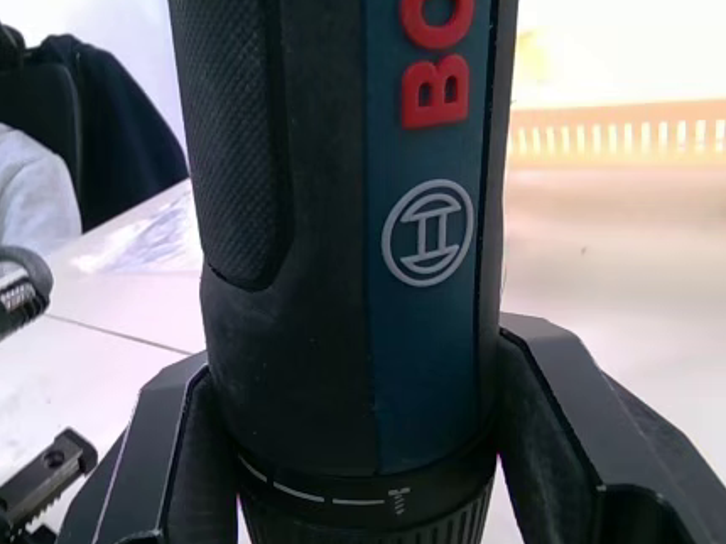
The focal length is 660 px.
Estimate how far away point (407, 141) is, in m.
0.06
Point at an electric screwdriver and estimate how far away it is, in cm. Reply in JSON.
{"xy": [345, 44], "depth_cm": 5.7}
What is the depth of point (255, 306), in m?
0.07
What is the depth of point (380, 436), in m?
0.07
